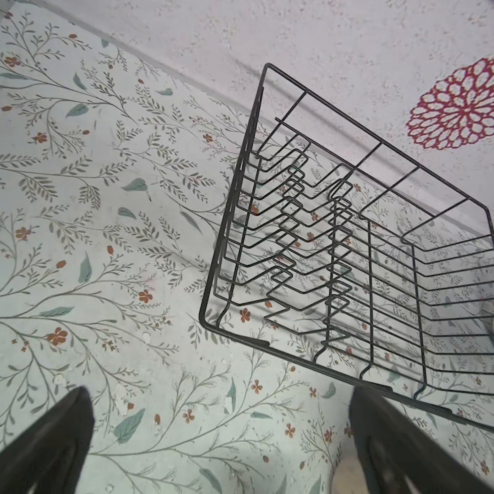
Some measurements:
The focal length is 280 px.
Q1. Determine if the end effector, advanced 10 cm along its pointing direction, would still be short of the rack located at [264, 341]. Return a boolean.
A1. true

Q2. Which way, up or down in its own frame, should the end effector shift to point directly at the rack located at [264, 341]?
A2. To aim directly at the rack located at [264, 341], the end effector must shift, in its own frame, down.

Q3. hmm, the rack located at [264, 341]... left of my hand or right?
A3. With respect to the fingers, the rack located at [264, 341] is located on the right.

